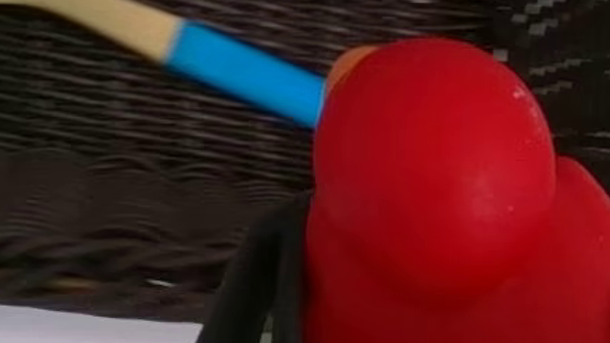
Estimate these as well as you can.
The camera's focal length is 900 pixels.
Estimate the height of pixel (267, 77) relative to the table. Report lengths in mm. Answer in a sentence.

It's 28 millimetres up.

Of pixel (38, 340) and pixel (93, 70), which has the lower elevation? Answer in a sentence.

Pixel (38, 340) is lower.

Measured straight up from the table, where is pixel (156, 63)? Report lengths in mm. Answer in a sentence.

It's 20 millimetres up.

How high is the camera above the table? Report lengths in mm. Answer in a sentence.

The camera is at 292 millimetres.

